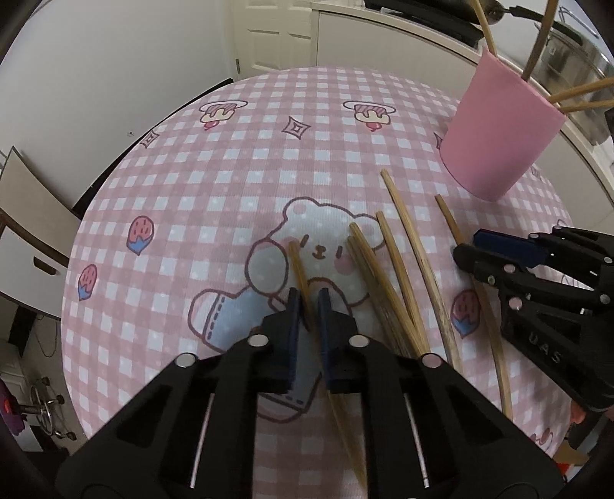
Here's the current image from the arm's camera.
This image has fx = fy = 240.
[request] Depth to the pink cup at pixel [499, 134], please. I need it in cm. Number only.
[reply] 11.2
[request] Which lies at a shorter distance from the camera: pixel [322, 159] or pixel [253, 63]?
[reply] pixel [322, 159]
[request] Say the depth of the desk at pixel [230, 172]. I need it in cm. Number only.
[reply] 16.4
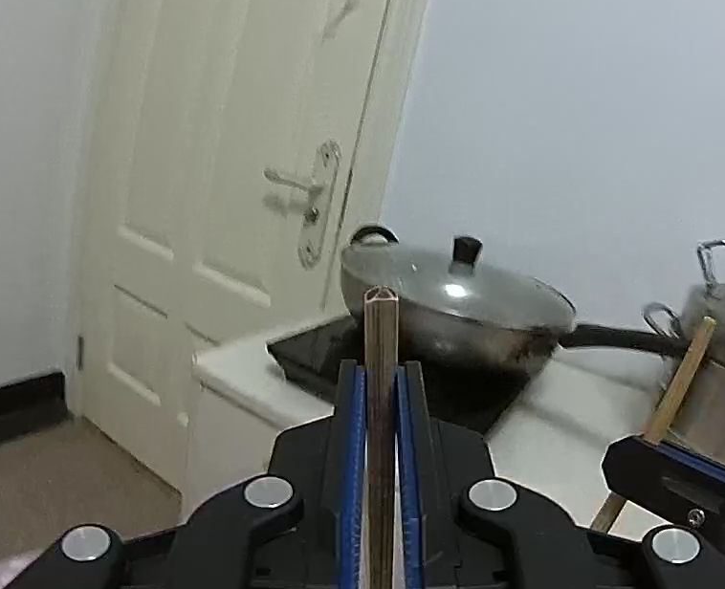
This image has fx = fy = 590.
[request] Depth to the cream door at pixel [270, 73], please. I need it in cm. Number only.
[reply] 115.7
[request] Which lies at a shorter distance from the camera: pixel [422, 571] or pixel [239, 100]?
[reply] pixel [422, 571]
[request] Say the depth of pixel [33, 531]. I need it in cm. Number only.
[reply] 121.1
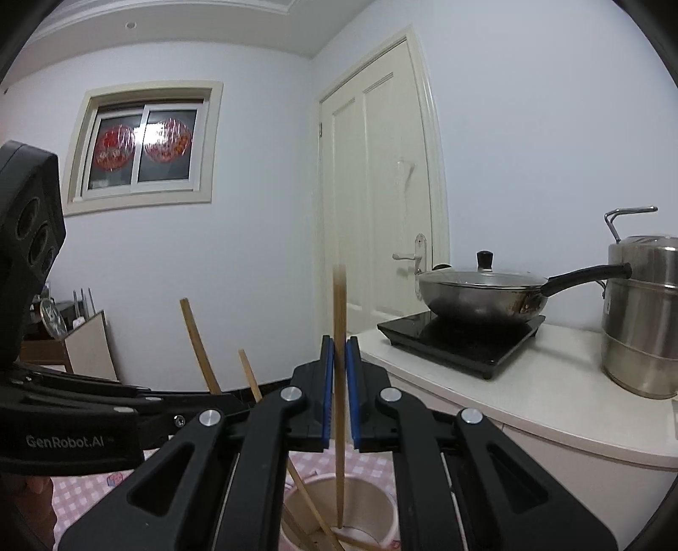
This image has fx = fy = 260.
[request] Depth to pixel [306, 121], please. I need it in cm. Number only.
[reply] 157.7
[request] Which lies at a shorter distance from the camera: pixel [393, 172] or pixel [427, 101]?
[reply] pixel [427, 101]
[request] Say the depth of pixel [304, 251]. I need it in cm. Number only.
[reply] 164.7
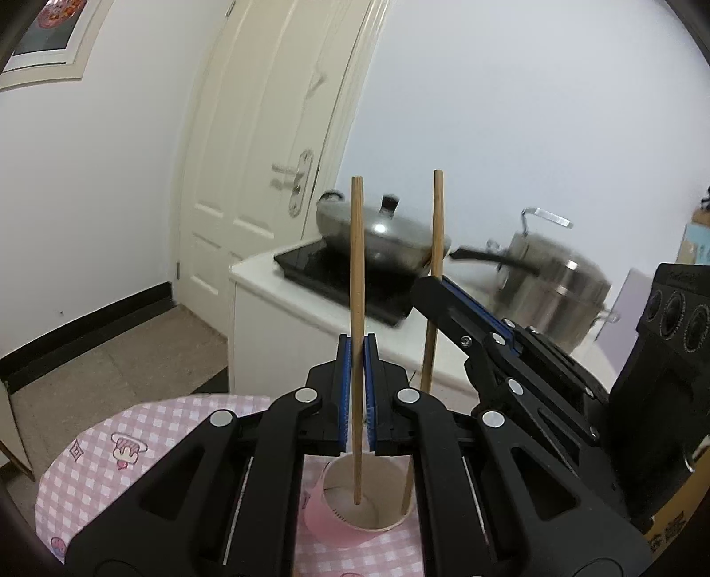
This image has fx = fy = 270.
[request] Depth to the cream door at pixel [249, 178], please. I need it in cm. Number only.
[reply] 101.3
[request] Say the depth of the steel pot at pixel [559, 289]. I need it in cm. Number only.
[reply] 41.6
